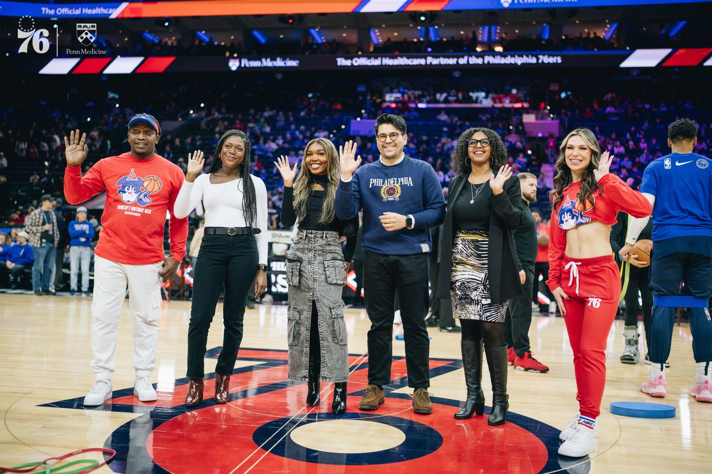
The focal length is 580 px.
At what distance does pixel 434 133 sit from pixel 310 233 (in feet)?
64.0

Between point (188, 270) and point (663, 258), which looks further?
point (188, 270)

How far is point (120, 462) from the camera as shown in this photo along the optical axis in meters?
2.72

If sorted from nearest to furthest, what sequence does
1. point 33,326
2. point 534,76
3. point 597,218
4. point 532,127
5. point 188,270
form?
1. point 597,218
2. point 33,326
3. point 188,270
4. point 532,127
5. point 534,76

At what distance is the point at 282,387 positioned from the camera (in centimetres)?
435

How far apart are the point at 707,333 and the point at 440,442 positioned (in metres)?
2.40

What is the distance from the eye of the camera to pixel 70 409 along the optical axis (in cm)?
362

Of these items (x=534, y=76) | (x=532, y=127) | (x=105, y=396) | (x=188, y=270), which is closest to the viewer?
(x=105, y=396)

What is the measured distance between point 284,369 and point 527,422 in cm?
220

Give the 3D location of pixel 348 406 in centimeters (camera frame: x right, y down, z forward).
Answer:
(-5, 112, 382)

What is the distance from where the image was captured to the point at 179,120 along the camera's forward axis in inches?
970

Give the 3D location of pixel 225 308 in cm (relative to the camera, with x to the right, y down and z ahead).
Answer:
(-88, 48, 393)

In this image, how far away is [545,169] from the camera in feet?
61.3

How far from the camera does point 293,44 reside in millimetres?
29047

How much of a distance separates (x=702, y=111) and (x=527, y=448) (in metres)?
23.1

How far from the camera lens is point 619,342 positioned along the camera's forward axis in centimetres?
691

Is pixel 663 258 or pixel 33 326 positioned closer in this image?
pixel 663 258

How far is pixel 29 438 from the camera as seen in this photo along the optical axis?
303 cm

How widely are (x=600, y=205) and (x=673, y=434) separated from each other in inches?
56.4

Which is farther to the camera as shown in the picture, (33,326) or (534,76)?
(534,76)

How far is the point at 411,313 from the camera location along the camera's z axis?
147 inches

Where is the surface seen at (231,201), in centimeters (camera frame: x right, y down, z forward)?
(-83, -23, 387)

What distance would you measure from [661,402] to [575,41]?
23.1m
